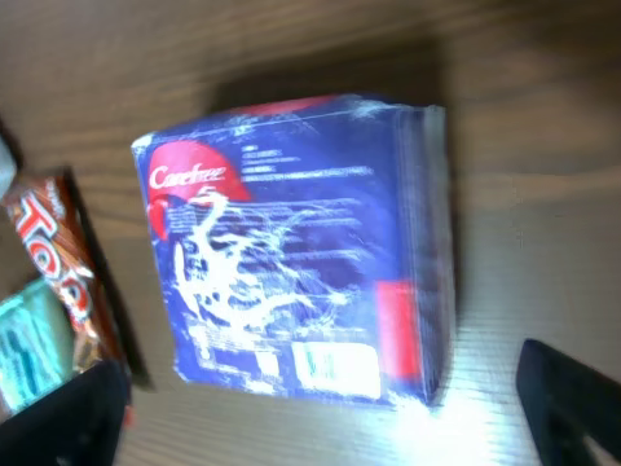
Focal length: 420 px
[request] What's the depth to pixel column 492, row 363?
[reply] I'd say 8 inches.
[request] how far pixel column 344, row 387 from pixel column 458, row 241
[reply] About 3 inches apart.
[request] Verify: pixel column 294, row 289 has smaller depth from the camera than pixel column 458, row 241.
[reply] Yes
[request] How far does the camera sit from pixel column 562, row 288?
[reply] Its depth is about 7 inches.
[request] If you measured straight from pixel column 476, row 79 to pixel column 492, row 363 with a ruler, what would you get?
[reply] Straight line: 5 inches.
